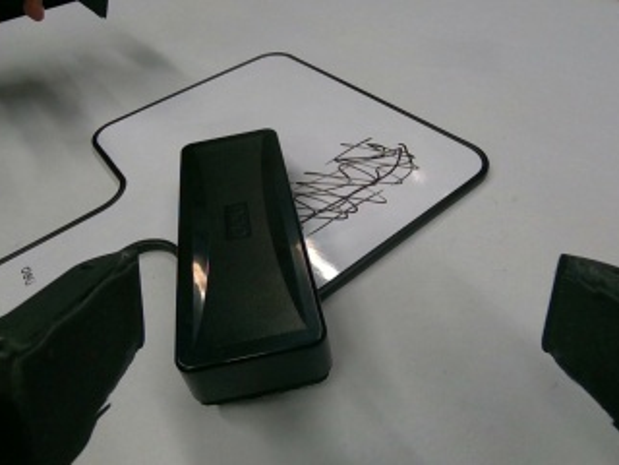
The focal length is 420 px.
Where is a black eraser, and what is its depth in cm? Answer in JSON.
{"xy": [252, 351], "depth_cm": 13.1}
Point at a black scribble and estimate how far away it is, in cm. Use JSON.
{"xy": [376, 165], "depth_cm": 23.1}
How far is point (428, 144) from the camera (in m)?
0.24
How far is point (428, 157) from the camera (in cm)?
23.1
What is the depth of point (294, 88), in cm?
29.7
